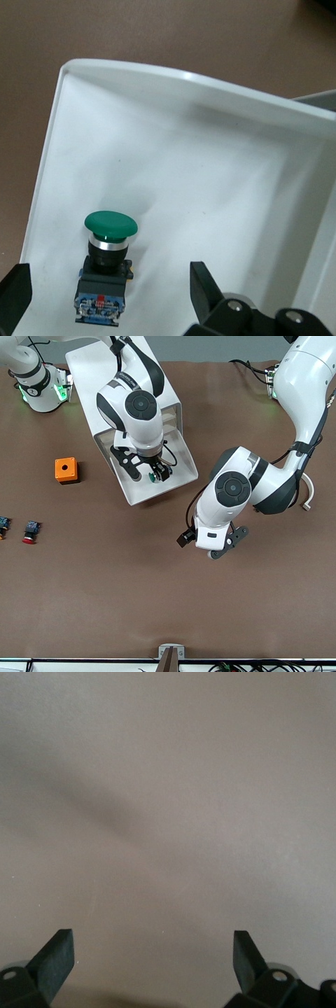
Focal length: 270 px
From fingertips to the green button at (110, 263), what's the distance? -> 2.6 centimetres
